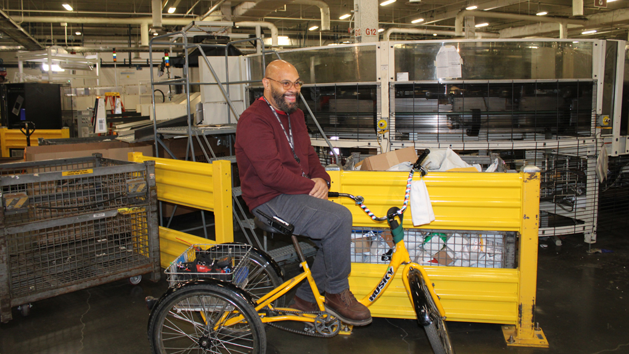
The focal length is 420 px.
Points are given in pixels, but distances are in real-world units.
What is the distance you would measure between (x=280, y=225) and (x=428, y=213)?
3.01ft

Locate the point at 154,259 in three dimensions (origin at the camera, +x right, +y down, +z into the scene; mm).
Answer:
(-1446, 742, 3779)

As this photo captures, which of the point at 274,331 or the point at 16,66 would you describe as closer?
the point at 274,331

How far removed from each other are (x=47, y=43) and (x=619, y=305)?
22476 mm

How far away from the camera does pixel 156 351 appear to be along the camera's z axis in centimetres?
223

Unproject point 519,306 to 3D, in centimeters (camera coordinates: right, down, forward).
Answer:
(132, 83, 269)

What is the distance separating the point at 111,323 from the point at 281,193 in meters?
1.83

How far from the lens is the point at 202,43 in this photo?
6.20m

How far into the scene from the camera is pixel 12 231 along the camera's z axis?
3066 mm

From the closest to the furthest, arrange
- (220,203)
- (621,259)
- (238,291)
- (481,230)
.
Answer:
(238,291) → (481,230) → (220,203) → (621,259)

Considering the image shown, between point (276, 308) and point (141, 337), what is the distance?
1.16m

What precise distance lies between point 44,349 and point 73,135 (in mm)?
8647

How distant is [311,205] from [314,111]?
3049 millimetres

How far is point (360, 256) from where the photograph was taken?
299 centimetres

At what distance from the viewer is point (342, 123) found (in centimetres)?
502

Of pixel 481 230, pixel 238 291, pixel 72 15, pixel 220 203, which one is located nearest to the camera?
pixel 238 291

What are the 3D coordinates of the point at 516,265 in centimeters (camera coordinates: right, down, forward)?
(134, 58, 277)

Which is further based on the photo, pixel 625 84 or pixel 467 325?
pixel 625 84

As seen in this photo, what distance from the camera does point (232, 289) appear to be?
84.8 inches

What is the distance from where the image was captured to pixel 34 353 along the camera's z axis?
273cm

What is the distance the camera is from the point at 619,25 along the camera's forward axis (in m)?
17.3

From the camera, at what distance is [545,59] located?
4.56 m
